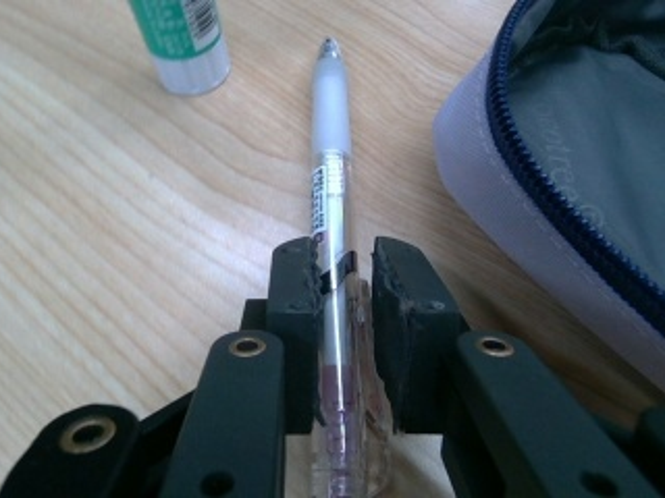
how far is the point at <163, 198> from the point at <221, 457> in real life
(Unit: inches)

About 3.8 inches.

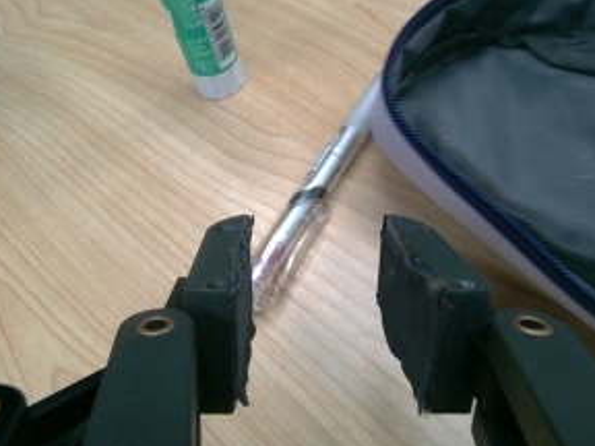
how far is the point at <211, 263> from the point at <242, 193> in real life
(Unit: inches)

About 4.2 inches.

